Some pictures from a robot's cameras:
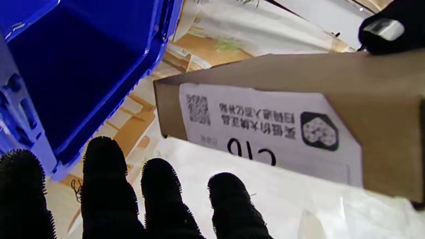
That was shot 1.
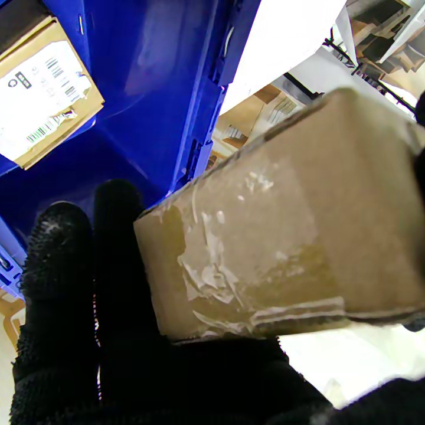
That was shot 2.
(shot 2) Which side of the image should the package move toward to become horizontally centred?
right

